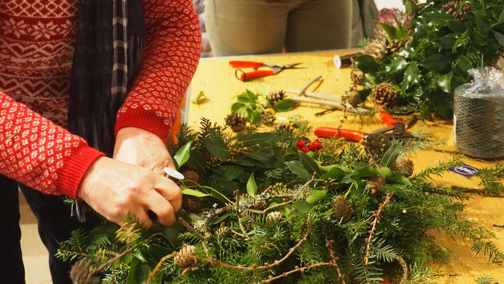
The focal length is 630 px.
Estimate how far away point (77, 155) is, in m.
0.857
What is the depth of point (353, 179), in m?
0.899
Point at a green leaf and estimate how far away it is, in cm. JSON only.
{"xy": [259, 138], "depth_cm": 106.7}
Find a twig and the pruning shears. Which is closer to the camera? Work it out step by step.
Twig: at (266, 264), depth: about 79.8 cm
Pruning shears: at (258, 72), depth: about 160.7 cm
Comparison: 79.8 < 160.7
Closer: twig
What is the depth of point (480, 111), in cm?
109.3
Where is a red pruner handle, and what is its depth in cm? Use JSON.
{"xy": [340, 133], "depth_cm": 125.2}
